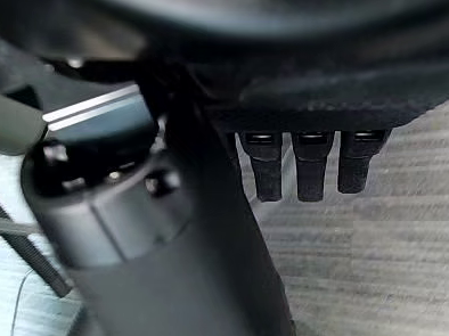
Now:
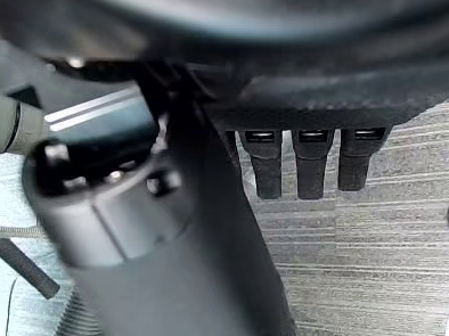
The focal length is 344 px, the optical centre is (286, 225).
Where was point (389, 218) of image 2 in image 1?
[406, 238]
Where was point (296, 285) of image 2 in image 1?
[307, 300]
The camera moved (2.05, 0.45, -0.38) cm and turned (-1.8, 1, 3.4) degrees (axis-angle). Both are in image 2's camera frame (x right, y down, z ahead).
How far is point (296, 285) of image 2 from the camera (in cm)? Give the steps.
In image 1: (307, 300)
Lens distortion: small
Corrected for the turn = (307, 300) rotated by (1.8, -1, -3.4) degrees = (305, 288)
Shift in x = 305 - 296 = 9 px, too small to triangulate
Depth by eye ≈ 69.3 cm
